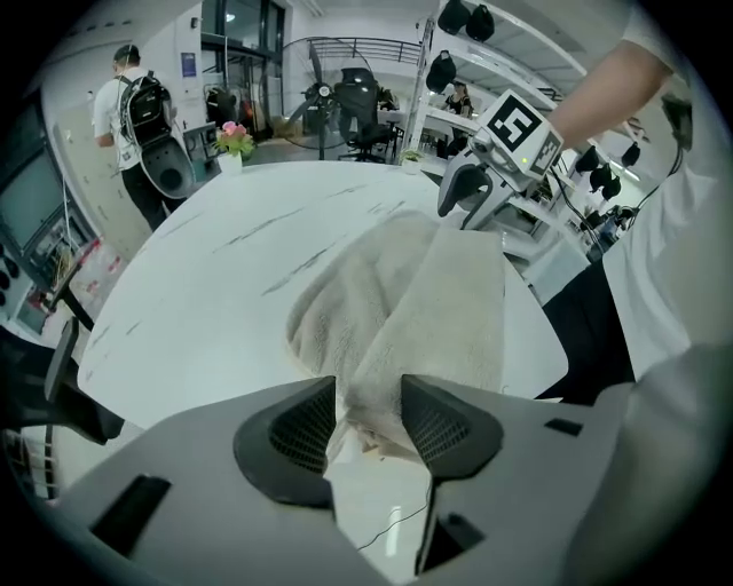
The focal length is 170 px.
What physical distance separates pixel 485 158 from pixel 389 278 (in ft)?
0.70

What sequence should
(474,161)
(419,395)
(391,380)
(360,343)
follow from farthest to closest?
1. (474,161)
2. (360,343)
3. (391,380)
4. (419,395)

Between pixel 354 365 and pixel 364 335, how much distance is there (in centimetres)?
2.7

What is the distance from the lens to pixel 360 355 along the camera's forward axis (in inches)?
5.22

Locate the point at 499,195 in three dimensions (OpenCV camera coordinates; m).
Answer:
(0.178, -0.129, 0.180)

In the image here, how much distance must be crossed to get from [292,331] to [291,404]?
0.08m

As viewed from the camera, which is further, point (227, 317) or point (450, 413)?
point (227, 317)

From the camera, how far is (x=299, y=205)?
0.920ft

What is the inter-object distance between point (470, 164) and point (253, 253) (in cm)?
32.0

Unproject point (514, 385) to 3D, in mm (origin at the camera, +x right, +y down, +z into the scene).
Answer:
(148, 94, 129)

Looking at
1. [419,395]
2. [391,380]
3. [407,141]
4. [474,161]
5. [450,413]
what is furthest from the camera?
[407,141]

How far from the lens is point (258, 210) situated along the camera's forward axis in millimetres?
262

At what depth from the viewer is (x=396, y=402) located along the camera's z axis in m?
0.11

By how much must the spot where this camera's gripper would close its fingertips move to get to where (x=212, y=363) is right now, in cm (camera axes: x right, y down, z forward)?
(-14.2, 0.9, 0.3)

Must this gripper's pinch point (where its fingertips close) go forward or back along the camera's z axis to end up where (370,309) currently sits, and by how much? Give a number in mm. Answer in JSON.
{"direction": "forward", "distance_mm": 50}

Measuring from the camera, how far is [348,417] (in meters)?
0.10

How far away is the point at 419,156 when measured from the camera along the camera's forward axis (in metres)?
0.43

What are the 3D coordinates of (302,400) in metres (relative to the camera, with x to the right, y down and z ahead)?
(-0.033, 0.055, 0.076)

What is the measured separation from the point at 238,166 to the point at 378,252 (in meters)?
0.53

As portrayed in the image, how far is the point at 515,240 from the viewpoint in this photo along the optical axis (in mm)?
1523

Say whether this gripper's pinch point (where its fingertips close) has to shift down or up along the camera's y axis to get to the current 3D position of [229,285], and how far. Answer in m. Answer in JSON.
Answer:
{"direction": "up", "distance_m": 0.060}

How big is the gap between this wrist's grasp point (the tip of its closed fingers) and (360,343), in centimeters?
3.3

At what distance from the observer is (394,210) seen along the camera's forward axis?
301 mm

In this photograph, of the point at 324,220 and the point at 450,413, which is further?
the point at 324,220

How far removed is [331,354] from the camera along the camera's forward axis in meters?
0.13

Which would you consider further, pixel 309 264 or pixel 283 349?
pixel 309 264

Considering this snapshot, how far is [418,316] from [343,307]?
68mm
